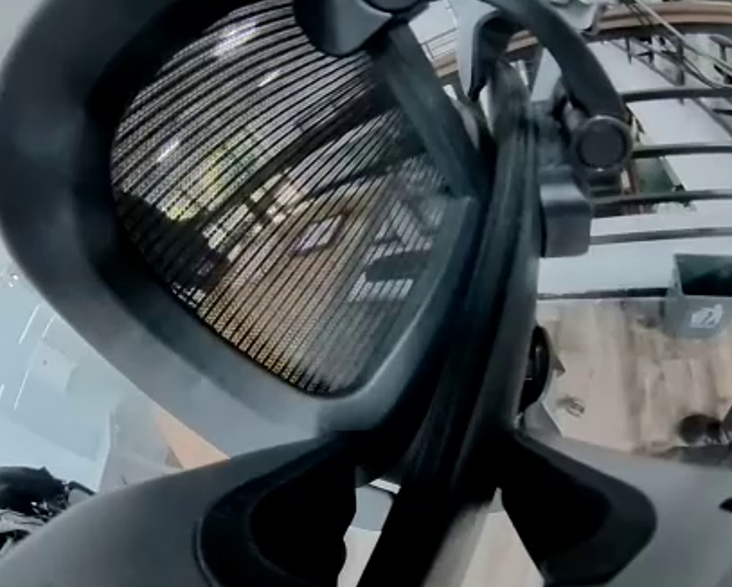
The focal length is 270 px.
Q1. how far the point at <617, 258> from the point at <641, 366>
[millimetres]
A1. 433 mm

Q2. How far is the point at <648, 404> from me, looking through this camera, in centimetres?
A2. 56.1 cm

